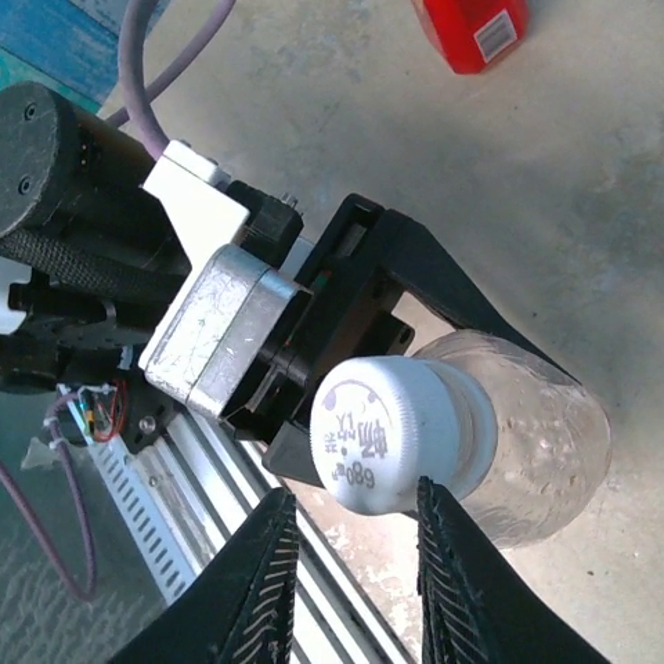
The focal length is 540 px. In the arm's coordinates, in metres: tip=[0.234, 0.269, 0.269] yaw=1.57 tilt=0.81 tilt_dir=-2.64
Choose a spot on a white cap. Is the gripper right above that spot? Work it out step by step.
White cap: pixel (400, 430)
Going straight down, the gripper lands at: (369, 510)
Gap right in the picture ≈ 0.008 m
Gap up in the picture ≈ 0.014 m
Picture right, in the arm's axes = (cos(yaw), sin(yaw)) = (cos(1.57), sin(1.57)) = (0.001, 1.000)
Picture up, in the arm's axes = (-sin(yaw), cos(yaw)) = (-1.000, 0.001)
Move = gap right * picture right + gap up * picture up = 0.008 * (0.001, 1.000) + 0.014 * (-1.000, 0.001) = (-0.014, 0.008) m
Target = tip + move = (0.234, 0.269) + (-0.014, 0.008) = (0.220, 0.277) m
Distance to move = sqrt((-0.014)^2 + 0.008^2) = 0.016 m
Lined up (within 0.02 m)? 0.016 < 0.02, so yes
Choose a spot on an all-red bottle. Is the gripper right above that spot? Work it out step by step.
All-red bottle: pixel (473, 29)
Going straight down, the gripper lands at: (369, 510)
Gap right in the picture ≈ -0.021 m, after correcting for the viewing angle (in raw pixels, the point is right of the landing spot)
Gap up in the picture ≈ 0.272 m
Picture right, in the arm's axes = (cos(yaw), sin(yaw)) = (cos(1.57), sin(1.57)) = (0.001, 1.000)
Picture up, in the arm's axes = (-sin(yaw), cos(yaw)) = (-1.000, 0.001)
Move = gap right * picture right + gap up * picture up = -0.021 * (0.001, 1.000) + 0.272 * (-1.000, 0.001) = (-0.272, -0.021) m
Target = tip + move = (0.234, 0.269) + (-0.272, -0.021) = (-0.038, 0.248) m
Distance to move = sqrt((-0.272)^2 + (-0.021)^2) = 0.273 m
Lined up (within 0.02 m)? 0.273 >= 0.02, so no
